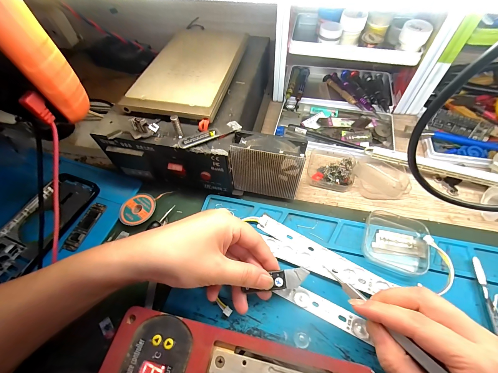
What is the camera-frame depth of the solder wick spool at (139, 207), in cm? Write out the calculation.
Edge pixels: (119, 209), (154, 209)
Physical size across the view ~ 4.5 cm
Apparent size = 154 - 119 = 35 px
Focal length ~ 230 px
Distance = focal length * physical size / apparent size = 230 * 4.5 / 35 = 29.6 cm
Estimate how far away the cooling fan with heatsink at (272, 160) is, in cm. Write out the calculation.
Edge pixels: (228, 155), (303, 168)
Physical size across the view ~ 9.2 cm
Apparent size = sqrt((303 - 228)**2 + (168 - 155)**2) = 76 px
Distance = focal length * physical size / apparent size = 230 * 9.2 / 76 = 27.8 cm
